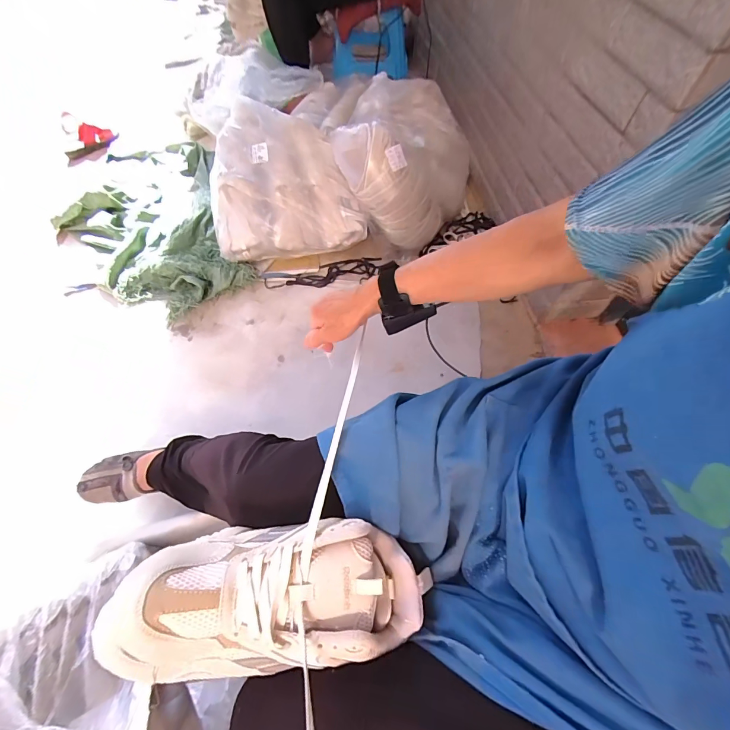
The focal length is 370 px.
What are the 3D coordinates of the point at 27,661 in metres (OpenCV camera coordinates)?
(-0.398, 0.350, 0.433)

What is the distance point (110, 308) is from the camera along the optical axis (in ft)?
3.32

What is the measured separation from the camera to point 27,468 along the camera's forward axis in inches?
31.37

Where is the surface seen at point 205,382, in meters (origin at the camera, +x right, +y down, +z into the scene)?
(-0.376, 0.041, 0.863)

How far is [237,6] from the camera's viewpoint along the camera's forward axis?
55.14 inches

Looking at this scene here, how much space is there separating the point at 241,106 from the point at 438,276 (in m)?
0.97

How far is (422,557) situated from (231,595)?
19.0cm

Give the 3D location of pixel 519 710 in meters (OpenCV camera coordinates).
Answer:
(0.110, 0.247, 0.262)

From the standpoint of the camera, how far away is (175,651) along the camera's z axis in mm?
274

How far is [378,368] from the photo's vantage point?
85.6cm

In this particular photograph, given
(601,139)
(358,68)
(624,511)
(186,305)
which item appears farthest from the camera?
(358,68)

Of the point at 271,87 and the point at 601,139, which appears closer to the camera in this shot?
the point at 601,139

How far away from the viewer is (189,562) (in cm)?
29.3

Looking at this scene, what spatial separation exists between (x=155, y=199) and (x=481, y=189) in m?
1.10

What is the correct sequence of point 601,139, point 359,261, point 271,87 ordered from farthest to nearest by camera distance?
1. point 271,87
2. point 359,261
3. point 601,139

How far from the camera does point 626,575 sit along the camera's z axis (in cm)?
24.7

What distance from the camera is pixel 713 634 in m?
0.21

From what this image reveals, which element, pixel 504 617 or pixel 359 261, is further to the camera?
pixel 359 261

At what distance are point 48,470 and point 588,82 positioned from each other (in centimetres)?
133.8

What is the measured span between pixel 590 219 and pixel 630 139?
465mm

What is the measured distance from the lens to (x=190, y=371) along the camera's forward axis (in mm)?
881

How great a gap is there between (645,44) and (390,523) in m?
0.74

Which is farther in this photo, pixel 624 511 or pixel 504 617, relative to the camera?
pixel 504 617
